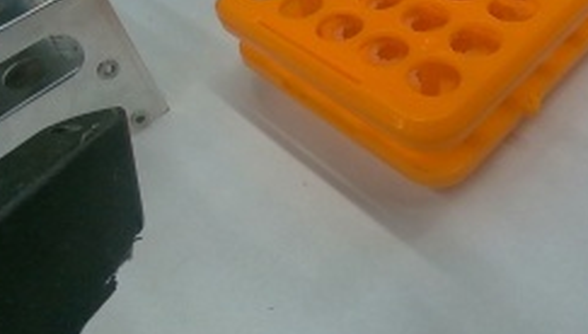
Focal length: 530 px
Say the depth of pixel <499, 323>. 16.4cm.
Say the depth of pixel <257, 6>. 21.0cm.
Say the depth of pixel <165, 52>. 28.6cm.
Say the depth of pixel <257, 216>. 20.9cm.
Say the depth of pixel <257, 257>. 19.8cm.
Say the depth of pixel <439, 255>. 18.2cm.
